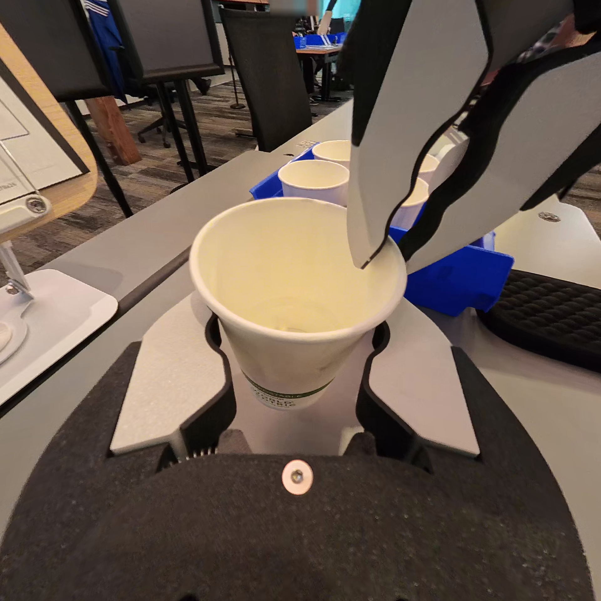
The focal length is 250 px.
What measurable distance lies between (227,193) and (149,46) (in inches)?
16.27

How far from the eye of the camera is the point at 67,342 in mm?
269

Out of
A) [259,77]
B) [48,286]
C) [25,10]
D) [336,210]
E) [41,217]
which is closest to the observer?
[336,210]

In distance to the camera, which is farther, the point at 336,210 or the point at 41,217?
the point at 41,217

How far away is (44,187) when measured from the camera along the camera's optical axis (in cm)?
20.8

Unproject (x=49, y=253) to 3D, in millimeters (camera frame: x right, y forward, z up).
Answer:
(-1524, 1532, 286)

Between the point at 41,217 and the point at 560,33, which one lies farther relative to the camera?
the point at 41,217

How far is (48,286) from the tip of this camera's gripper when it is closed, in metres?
0.372

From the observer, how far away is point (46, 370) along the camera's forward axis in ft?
0.835

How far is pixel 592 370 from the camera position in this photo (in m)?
0.259

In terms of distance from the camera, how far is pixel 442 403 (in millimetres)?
69

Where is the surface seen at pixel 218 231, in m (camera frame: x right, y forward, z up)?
(-0.038, 0.117, 0.032)

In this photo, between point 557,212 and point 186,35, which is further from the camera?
point 186,35

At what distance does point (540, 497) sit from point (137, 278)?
406mm

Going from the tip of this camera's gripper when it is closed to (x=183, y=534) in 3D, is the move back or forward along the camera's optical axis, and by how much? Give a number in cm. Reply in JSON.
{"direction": "back", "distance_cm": 10.2}

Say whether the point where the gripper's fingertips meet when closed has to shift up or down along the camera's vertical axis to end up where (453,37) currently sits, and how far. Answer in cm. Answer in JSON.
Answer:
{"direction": "up", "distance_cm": 6.3}

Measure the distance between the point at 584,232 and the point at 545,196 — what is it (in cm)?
54.0

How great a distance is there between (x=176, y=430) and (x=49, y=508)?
2.3 centimetres

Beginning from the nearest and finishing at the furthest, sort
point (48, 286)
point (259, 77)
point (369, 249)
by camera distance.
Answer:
1. point (369, 249)
2. point (48, 286)
3. point (259, 77)

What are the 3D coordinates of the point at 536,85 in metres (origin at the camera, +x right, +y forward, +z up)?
(0.066, 0.071, 0.060)

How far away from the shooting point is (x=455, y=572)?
3.9 cm

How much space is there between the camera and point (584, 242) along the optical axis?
413 millimetres

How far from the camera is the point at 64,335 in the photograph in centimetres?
27.6

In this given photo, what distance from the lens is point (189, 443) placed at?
0.063 m

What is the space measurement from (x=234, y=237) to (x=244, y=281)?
27 mm

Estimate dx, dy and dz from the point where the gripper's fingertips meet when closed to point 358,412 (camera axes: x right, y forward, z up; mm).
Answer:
(19, -66, -42)

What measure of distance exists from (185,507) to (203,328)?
0.057 metres
